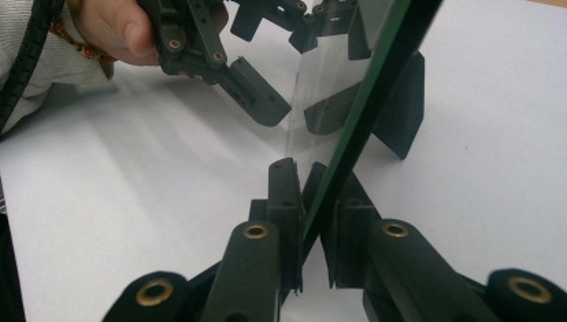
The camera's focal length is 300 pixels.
**is the spot at pixel 282,14 further away than 0.1 m from cam
Yes or no?**
Yes

**How far away from the viewer does the spot at pixel 130,81 sit, in m? Answer in a sentence.**
The picture puts the spot at pixel 130,81 at a depth of 0.289 m.

**Estimate the extra distance from the camera to the spot at pixel 107,214 compared with the spot at pixel 129,267. Measure in m. Answer in a sentence.**
The depth offset of the spot at pixel 107,214 relative to the spot at pixel 129,267 is 0.026 m.

**How far back from the lens is the spot at pixel 233,117, in m? Answer in a sentence.**
The spot at pixel 233,117 has a depth from the camera of 0.239 m.

**The spot at pixel 173,265 — depth, in m? Answer in a sentence.**
The camera sees the spot at pixel 173,265 at a depth of 0.159 m.

**Say whether the spot at pixel 129,261 is located less than 0.091 m from the camera that shot this. Yes or no?**
No

**What's the distance between the spot at pixel 233,117 and the spot at pixel 107,214, in m? Answer in a sentence.**
The distance from the spot at pixel 233,117 to the spot at pixel 107,214 is 0.112 m.

**The spot at pixel 173,265 is how far from the spot at pixel 129,267, in m? Answer in a sentence.**
Between the spot at pixel 129,267 and the spot at pixel 173,265, the distance is 0.025 m.

